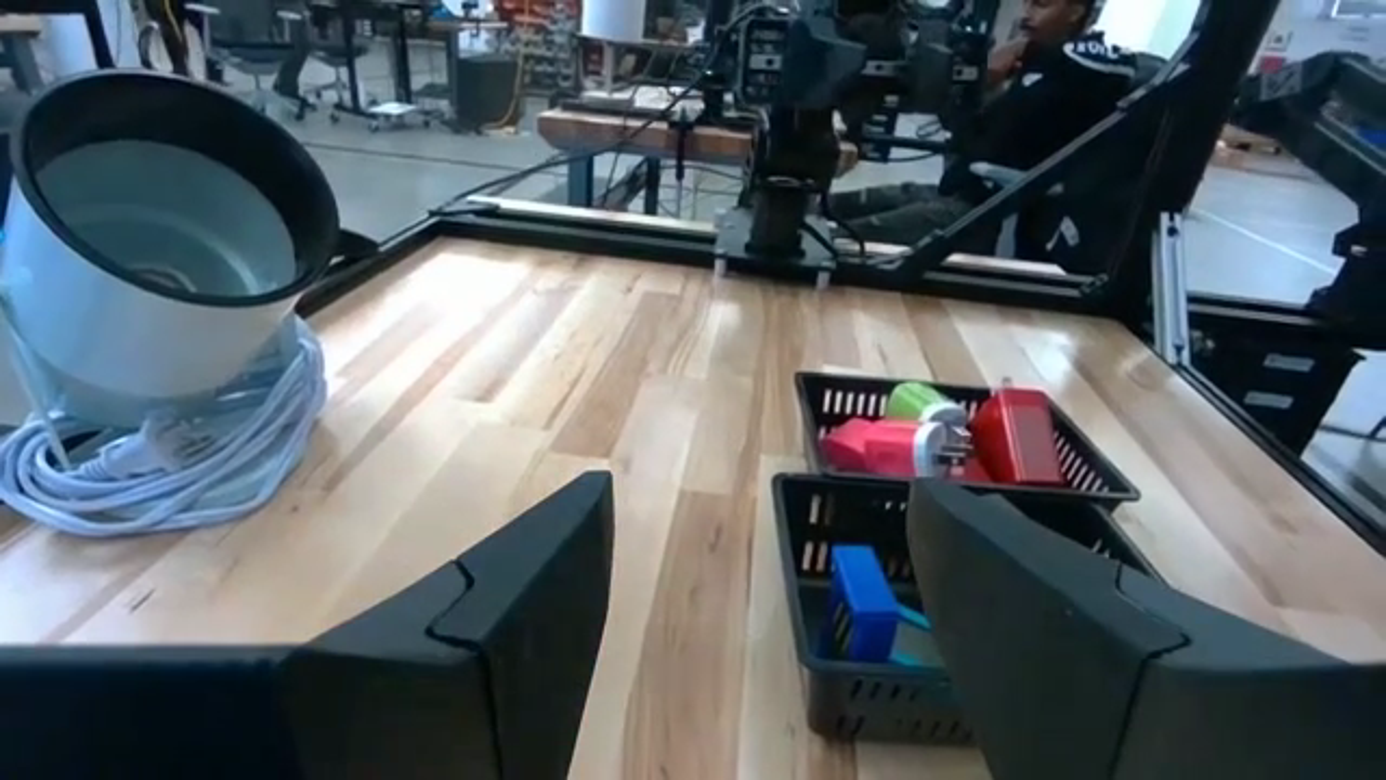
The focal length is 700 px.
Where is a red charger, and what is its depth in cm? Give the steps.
Position in the image: (1012, 421)
Endpoints: (976, 446), (1054, 430)
Size in the image = √((1054 - 976)² + (446 - 430)²) = 80 px
True size ≈ 4.2 cm
Distance from the camera = focal length × true size / size in the image = 700 × 4.2 / 80 = 36.8 cm
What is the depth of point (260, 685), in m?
0.035
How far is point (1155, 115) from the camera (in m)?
0.660
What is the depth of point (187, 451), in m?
0.347
